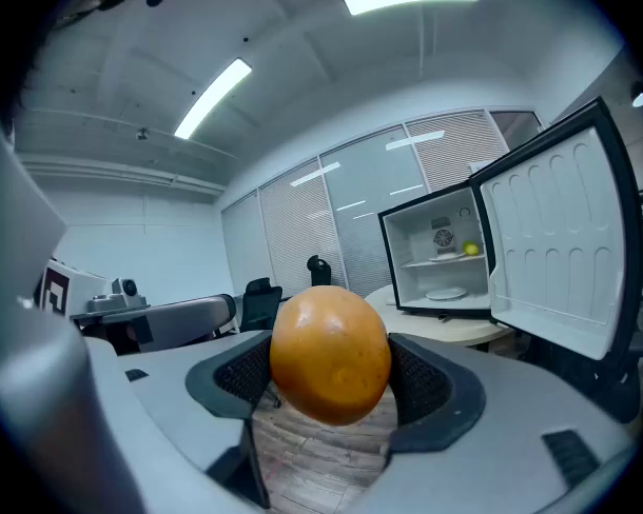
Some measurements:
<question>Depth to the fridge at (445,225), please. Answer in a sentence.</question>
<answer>Relative to the camera, the fridge at (445,225) sits at a depth of 60.9 cm.</answer>
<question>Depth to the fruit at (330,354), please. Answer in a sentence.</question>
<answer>Relative to the camera, the fruit at (330,354) sits at a depth of 6.2 cm.</answer>
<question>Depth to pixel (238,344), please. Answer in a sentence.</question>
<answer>Relative to the camera, pixel (238,344) sits at a depth of 6.3 cm.</answer>
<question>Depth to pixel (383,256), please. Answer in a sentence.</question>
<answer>Relative to the camera, pixel (383,256) sits at a depth of 160.6 cm.</answer>
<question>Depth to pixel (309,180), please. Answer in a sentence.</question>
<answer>Relative to the camera, pixel (309,180) sits at a depth of 193.0 cm.</answer>
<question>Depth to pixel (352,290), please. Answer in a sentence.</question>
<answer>Relative to the camera, pixel (352,290) sits at a depth of 176.7 cm.</answer>
